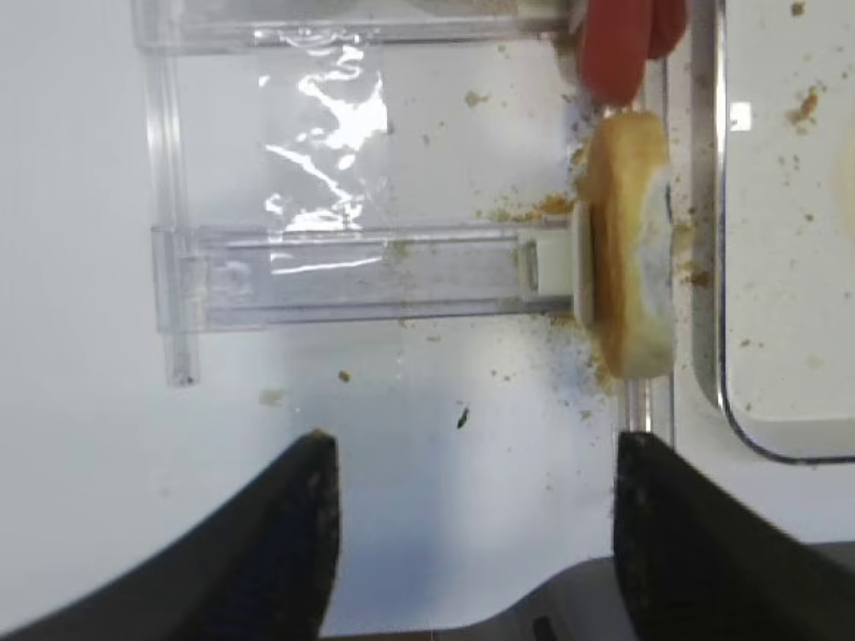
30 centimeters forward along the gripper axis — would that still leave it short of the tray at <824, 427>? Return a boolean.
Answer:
False
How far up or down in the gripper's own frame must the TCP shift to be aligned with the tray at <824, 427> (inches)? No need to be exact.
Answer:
Down: 3 inches.
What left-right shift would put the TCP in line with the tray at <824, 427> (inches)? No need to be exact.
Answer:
Right: 5 inches.
